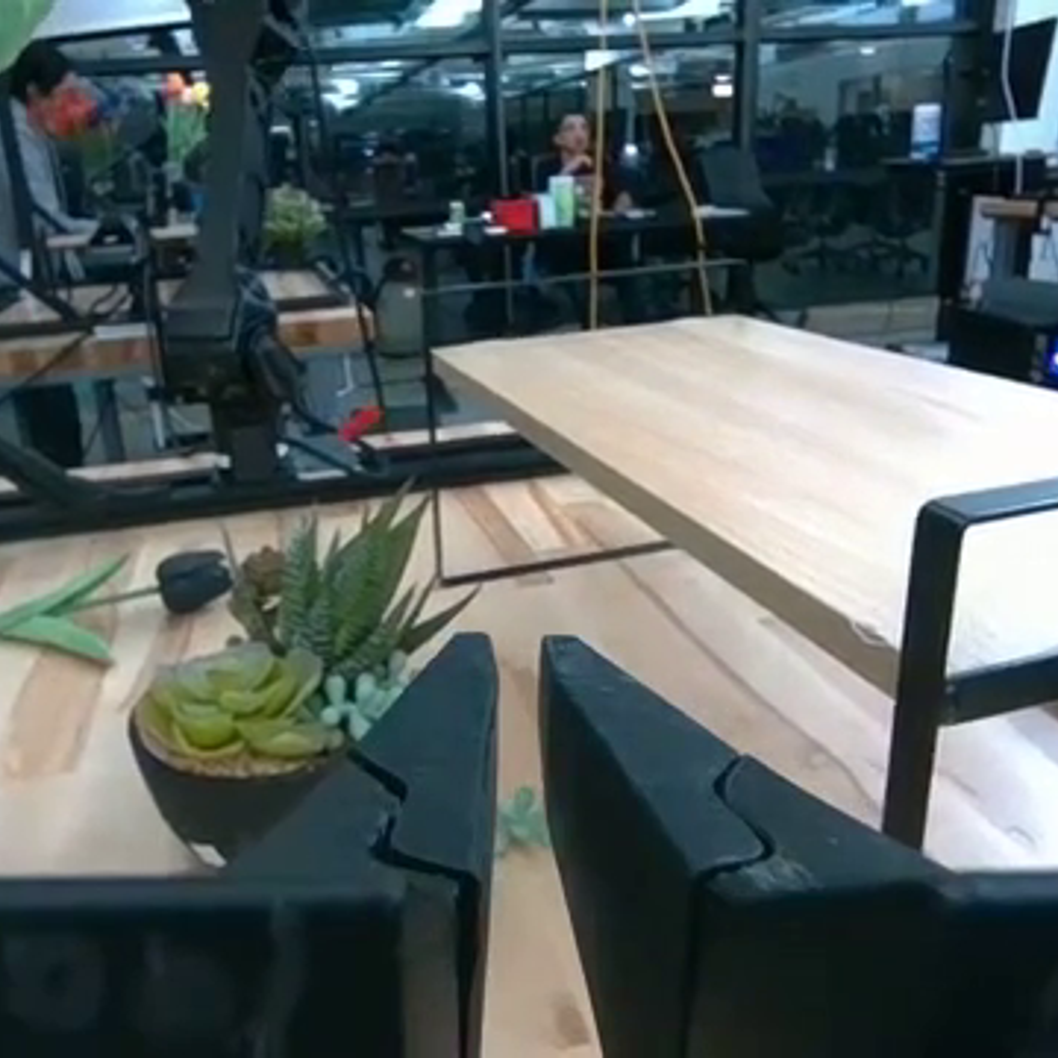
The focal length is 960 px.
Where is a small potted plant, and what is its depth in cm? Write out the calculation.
Position in the image: (251, 715)
Opposite edges: (155, 794), (415, 534)
Apparent span = √((415 - 155)² + (794 - 534)²) = 368 px
Actual span ≈ 13.4 cm
Depth = focal length × actual span / apparent span = 960 × 13.4 / 368 = 35.0 cm
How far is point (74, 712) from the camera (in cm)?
48.0
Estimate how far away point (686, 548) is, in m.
0.276
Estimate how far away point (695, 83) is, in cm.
380.2
